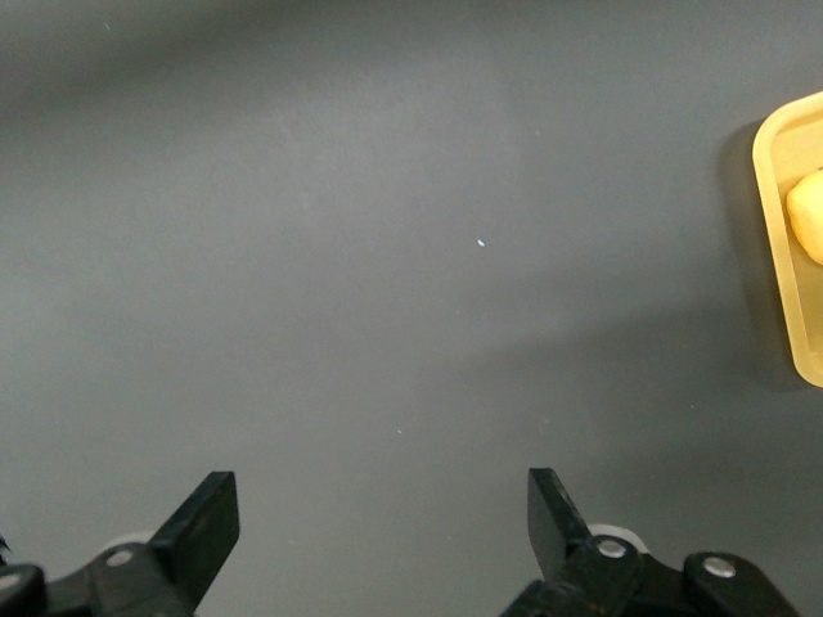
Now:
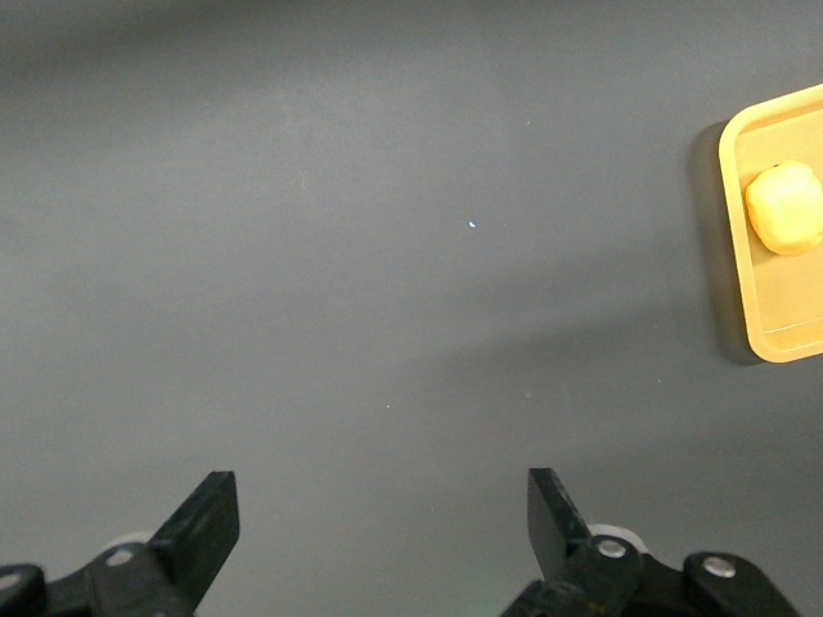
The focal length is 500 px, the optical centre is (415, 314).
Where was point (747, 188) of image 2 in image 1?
[788, 194]
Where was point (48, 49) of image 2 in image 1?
[57, 84]
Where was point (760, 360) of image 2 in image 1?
[806, 383]
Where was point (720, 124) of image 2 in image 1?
[755, 123]
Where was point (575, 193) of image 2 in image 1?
[592, 206]
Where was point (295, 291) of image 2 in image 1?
[301, 315]
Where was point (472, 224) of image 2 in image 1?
[481, 242]
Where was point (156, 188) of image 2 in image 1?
[162, 215]
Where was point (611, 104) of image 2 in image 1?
[629, 109]
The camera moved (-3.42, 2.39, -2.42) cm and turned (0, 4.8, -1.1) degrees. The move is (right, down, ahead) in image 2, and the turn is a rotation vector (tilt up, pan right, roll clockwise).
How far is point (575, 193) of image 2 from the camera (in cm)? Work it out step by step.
Same point in image 1: (592, 206)
Lens distortion: small
With the camera's turn undone = (592, 206) rotated by (0, -4.8, 1.1) degrees = (548, 212)
Disparity in x = 548 − 575 = -27 px
Pixels from centre = 548 − 415 = 133 px
Depth = (focal length × move right − pixels from centre × move ahead) / disparity = (500 × (-3.42) − 133 × (-2.42)) / (-27) = (-1710 − (-321.86)) / (-27) = -1388.14 / (-27) = 51.4 cm
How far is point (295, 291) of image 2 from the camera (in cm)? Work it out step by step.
Same point in image 1: (301, 315)
Lens distortion: small
With the camera's turn undone = (301, 315) rotated by (0, -4.8, 1.1) degrees = (256, 312)
Disparity in x = 256 − 295 = -39 px
Pixels from centre = 256 − 415 = -159 px
Depth = (focal length × move right − pixels from centre × move ahead) / disparity = (500 × (-3.42) − (-159) × (-2.42)) / (-39) = (-1710 − 384.78) / (-39) = -2094.78 / (-39) = 53.7 cm
